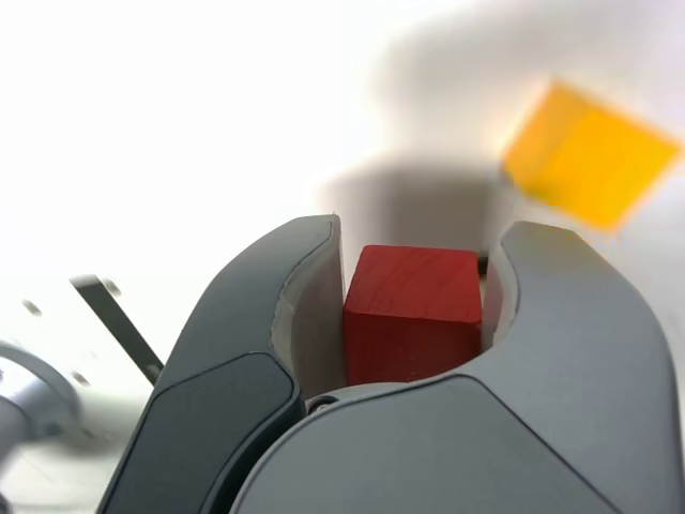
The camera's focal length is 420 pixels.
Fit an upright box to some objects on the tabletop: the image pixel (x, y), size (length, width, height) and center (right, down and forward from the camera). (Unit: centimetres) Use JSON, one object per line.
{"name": "yellow cube", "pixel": [582, 157], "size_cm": [3.9, 3.8, 4.3], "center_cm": [9.5, -4.3, 16.9]}

